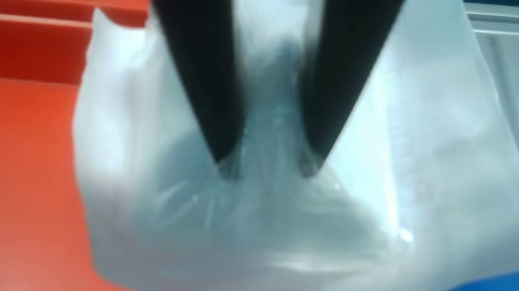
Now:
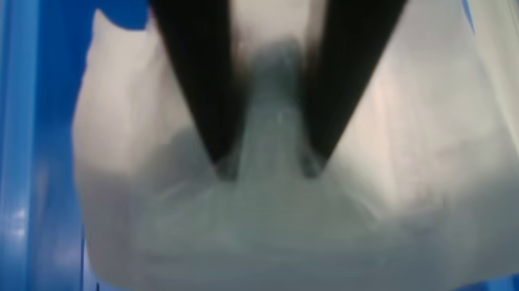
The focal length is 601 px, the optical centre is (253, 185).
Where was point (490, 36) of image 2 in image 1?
out of view
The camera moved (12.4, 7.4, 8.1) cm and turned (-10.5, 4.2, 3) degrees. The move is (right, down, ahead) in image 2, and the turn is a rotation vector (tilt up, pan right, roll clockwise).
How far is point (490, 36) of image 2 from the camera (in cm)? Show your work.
In image 1: out of view, so can't triangulate
Depth by eye ≈ 36.3 cm
